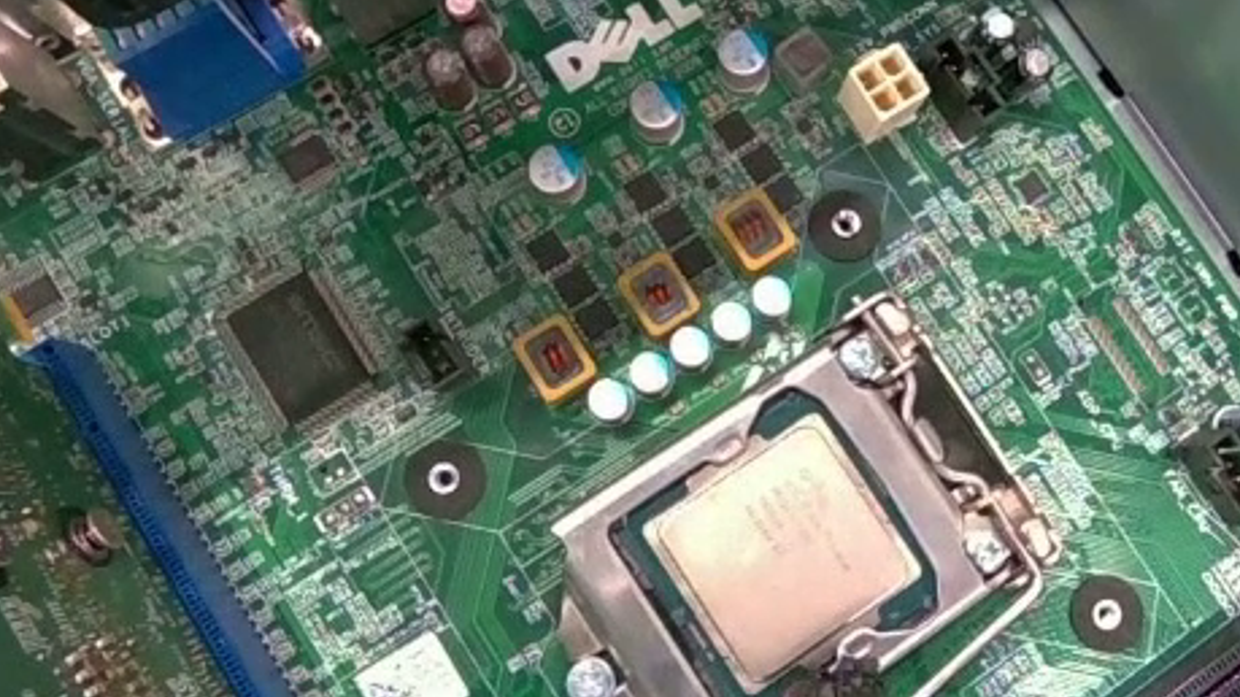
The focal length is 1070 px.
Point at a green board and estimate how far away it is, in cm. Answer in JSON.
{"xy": [1065, 295], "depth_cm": 18.1}
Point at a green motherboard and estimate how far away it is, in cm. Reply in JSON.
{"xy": [368, 214], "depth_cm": 17.2}
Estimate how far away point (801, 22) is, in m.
0.185
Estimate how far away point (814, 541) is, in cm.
16.4
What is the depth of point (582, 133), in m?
0.178
